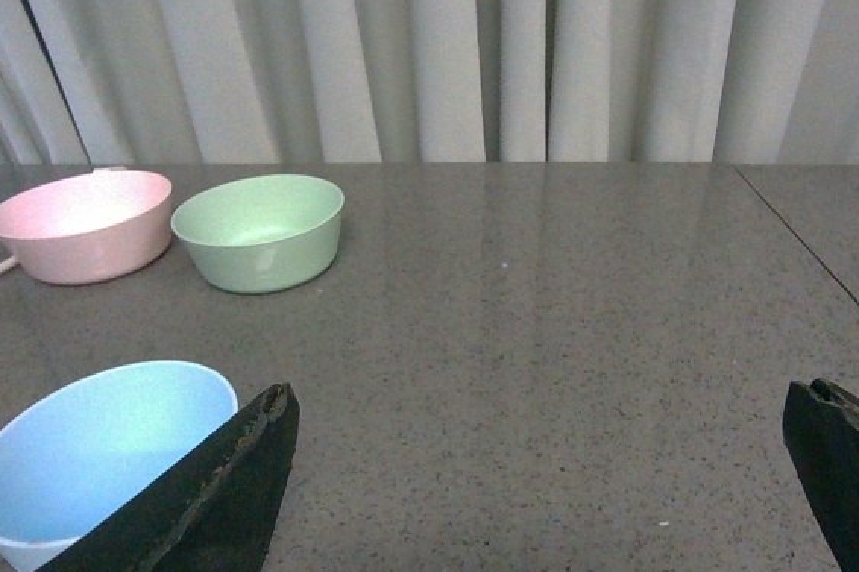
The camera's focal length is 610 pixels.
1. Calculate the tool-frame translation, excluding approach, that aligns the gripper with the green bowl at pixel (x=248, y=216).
left by 190 millimetres, down by 140 millimetres
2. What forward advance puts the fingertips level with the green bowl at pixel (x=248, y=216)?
roughly 356 millimetres
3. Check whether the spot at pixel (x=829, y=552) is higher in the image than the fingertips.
no
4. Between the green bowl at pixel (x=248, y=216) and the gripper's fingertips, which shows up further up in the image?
the green bowl at pixel (x=248, y=216)
